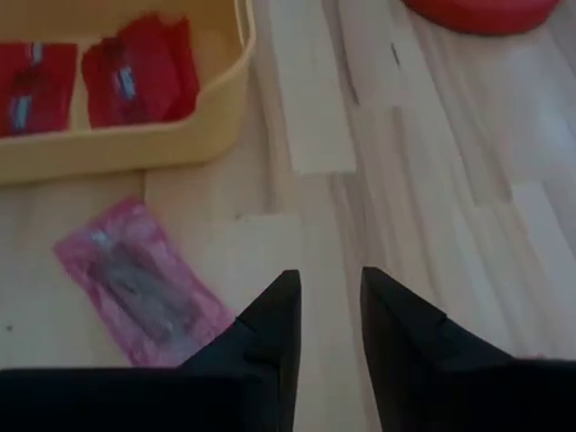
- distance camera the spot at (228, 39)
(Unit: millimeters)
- ~274 mm
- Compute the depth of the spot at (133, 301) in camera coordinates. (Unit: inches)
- ~8.1 in
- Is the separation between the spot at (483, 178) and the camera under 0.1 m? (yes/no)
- No
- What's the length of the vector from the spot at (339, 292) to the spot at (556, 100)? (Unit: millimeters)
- ~224 mm
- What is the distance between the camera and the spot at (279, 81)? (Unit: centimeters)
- ~28.3 cm
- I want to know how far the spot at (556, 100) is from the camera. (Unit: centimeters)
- ~28.8 cm
